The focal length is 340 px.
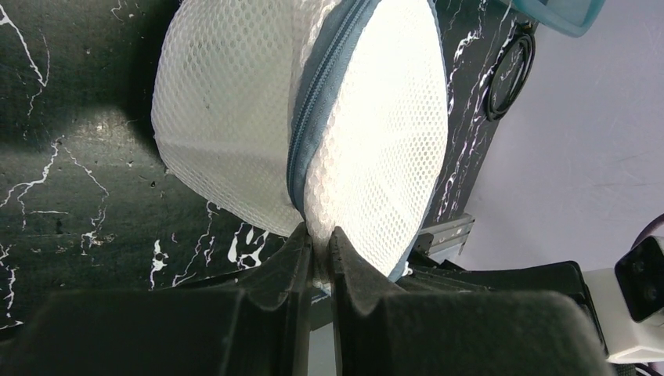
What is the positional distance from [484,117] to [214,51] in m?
0.531

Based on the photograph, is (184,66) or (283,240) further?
(283,240)

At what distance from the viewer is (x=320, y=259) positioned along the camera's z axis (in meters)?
0.130

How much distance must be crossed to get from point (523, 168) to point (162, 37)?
2.175 feet

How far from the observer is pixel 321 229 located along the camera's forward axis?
0.129m

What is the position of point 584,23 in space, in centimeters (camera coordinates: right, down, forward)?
(37.5, -24.4, 48.5)

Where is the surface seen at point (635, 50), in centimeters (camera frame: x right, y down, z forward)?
(49.3, -22.4, 53.3)

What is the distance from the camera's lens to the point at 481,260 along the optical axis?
0.720 metres

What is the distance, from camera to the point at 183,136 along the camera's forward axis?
174 mm

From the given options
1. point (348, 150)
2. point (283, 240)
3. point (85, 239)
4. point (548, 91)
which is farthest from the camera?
point (548, 91)

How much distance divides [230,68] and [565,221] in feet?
2.205

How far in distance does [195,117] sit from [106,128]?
6.7 cm

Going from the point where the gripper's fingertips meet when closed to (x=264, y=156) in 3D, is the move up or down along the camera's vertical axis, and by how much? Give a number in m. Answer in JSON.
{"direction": "up", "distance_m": 0.033}

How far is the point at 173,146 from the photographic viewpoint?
0.606 feet

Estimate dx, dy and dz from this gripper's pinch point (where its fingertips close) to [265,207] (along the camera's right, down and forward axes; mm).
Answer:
(-27, -10, 16)

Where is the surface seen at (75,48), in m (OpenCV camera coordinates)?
(-0.127, -0.072, 0.169)

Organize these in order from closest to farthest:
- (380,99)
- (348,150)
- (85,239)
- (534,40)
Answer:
(348,150), (380,99), (85,239), (534,40)

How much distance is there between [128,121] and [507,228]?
0.692 meters

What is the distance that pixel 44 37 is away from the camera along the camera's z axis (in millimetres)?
160

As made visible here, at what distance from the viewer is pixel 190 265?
270mm

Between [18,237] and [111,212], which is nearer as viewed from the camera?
[18,237]

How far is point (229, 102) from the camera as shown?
0.151 m

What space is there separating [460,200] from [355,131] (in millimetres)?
546

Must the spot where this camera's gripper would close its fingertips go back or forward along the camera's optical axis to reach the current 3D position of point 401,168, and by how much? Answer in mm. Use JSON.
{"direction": "forward", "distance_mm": 60}

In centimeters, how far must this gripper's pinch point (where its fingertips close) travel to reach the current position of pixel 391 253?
7.6

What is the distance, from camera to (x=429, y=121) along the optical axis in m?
0.216

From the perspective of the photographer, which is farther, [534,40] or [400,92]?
[534,40]
